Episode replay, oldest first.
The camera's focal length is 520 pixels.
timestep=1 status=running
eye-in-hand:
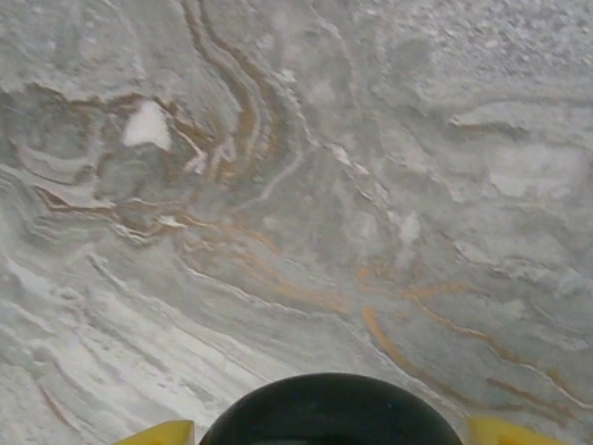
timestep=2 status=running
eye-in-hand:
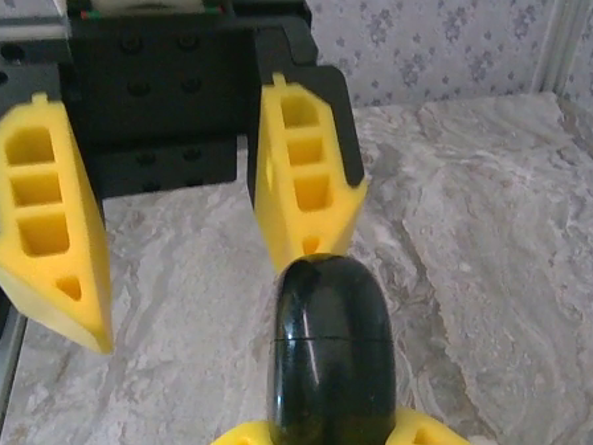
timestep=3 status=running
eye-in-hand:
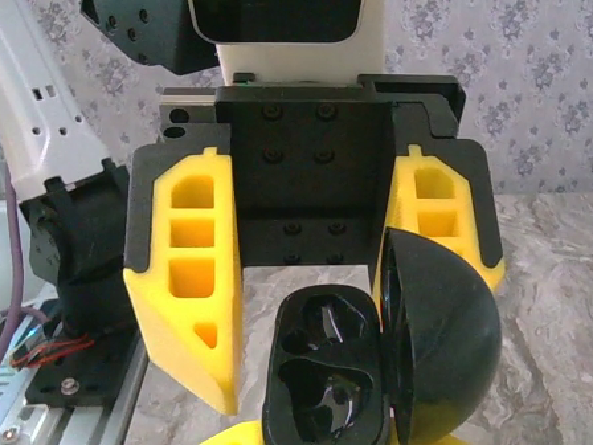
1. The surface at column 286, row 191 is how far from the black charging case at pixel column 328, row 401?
9.5cm
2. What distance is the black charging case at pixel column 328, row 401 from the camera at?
8.2cm
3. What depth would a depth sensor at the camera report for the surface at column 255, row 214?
17.2cm
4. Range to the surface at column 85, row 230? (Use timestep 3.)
40.7cm
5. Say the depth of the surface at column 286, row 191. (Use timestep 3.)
16.9cm
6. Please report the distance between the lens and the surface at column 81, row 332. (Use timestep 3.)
45.7cm
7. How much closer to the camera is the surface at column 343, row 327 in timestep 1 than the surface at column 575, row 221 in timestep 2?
35.5cm
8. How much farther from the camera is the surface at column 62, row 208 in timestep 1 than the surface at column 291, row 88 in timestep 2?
5.1cm
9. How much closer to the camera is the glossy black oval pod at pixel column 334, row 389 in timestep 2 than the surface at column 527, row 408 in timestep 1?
5.3cm
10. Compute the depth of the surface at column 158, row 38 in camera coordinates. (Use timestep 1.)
19.9cm
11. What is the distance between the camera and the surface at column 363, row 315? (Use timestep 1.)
15.3cm
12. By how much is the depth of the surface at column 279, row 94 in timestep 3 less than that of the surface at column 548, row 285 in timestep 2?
27.7cm
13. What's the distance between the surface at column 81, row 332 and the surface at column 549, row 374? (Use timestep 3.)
40.3cm
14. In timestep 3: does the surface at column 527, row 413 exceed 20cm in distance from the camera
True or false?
True
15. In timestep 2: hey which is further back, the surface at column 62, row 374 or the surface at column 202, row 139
The surface at column 62, row 374
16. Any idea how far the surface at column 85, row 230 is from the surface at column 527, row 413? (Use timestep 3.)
36.7cm
